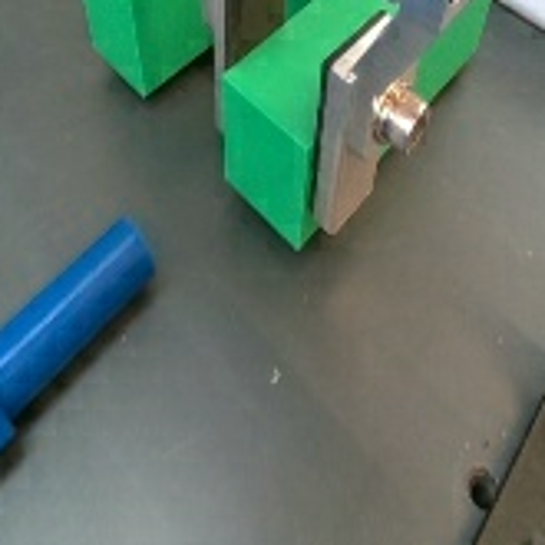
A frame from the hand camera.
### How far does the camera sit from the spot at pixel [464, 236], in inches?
Roughly 6.3 in.

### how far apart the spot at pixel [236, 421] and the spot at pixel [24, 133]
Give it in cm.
About 10.7 cm apart.

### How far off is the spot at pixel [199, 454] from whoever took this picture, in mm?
126 mm from the camera.

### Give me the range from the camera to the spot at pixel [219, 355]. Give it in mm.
It's 138 mm away.

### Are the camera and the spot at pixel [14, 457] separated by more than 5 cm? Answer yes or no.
yes

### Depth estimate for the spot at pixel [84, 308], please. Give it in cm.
12.6 cm from the camera.

